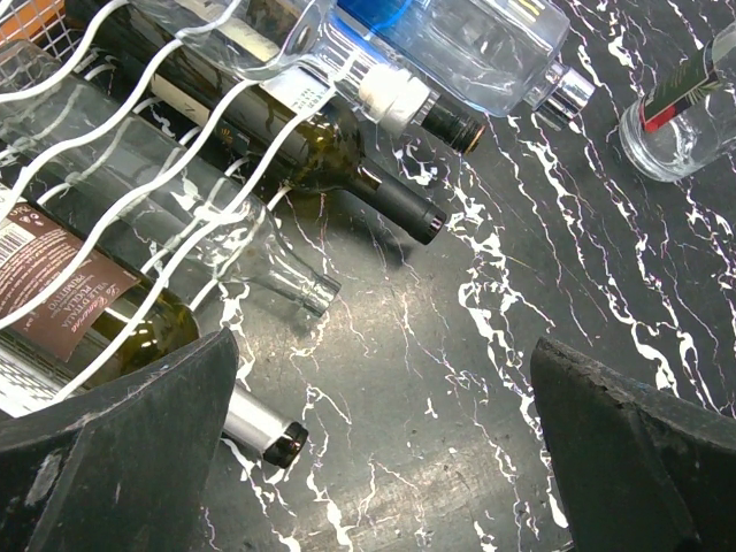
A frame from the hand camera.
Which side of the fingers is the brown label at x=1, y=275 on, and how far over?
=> Left by 19.5 cm
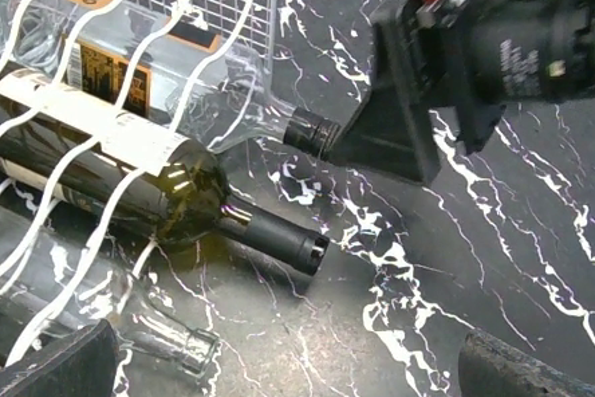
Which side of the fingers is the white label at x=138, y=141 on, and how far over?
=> Left by 9.6 cm
